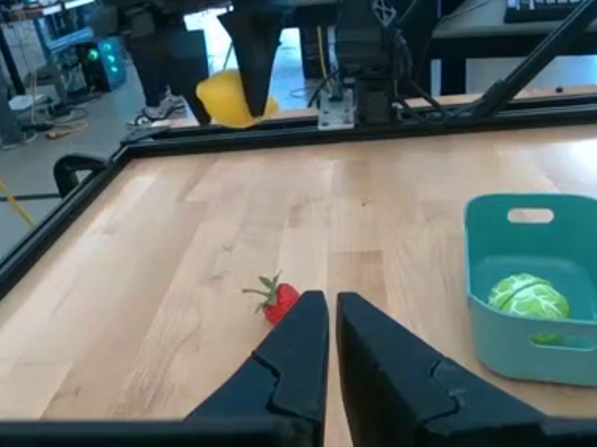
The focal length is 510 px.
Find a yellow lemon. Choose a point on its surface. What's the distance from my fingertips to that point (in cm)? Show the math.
Where the fingertips would meet: pixel (335, 319), depth ≈ 11.0 cm
Yellow lemon: pixel (218, 90), depth ≈ 36.0 cm
Forward = object depth - fingertip depth = 36.0 - 11.0 = 25.0 cm
Right of the fingertips ≈ -5.9 cm
Down from the fingertips ≈ -11.8 cm
Straight-line distance = sqrt(forward^2 + right^2 + down^2) = sqrt(25.0^2 + (-5.9)^2 + (-11.8)^2) = 28.3 cm
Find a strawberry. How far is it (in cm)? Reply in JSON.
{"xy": [281, 295], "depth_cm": 37.9}
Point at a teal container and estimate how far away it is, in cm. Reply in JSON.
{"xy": [575, 249], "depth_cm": 39.2}
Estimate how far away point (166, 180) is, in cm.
66.5
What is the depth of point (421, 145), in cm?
66.3
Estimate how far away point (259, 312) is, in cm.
40.7
